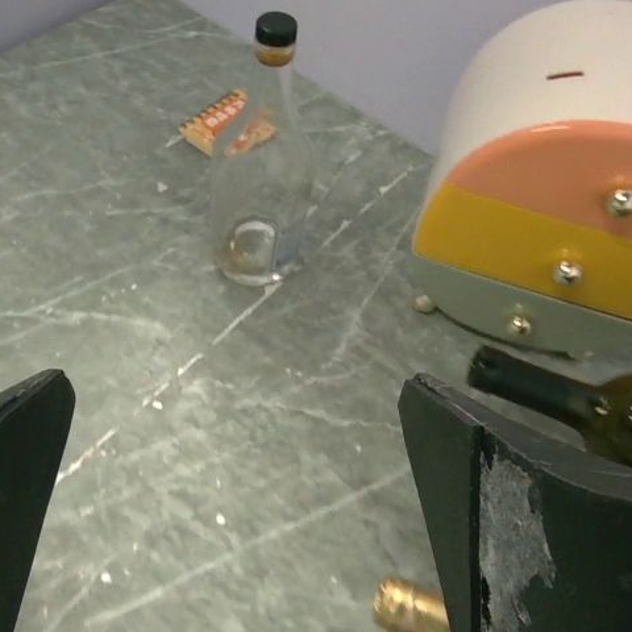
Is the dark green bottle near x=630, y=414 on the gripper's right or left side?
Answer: Right.
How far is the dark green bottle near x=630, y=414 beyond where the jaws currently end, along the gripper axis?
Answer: 9.5 centimetres.
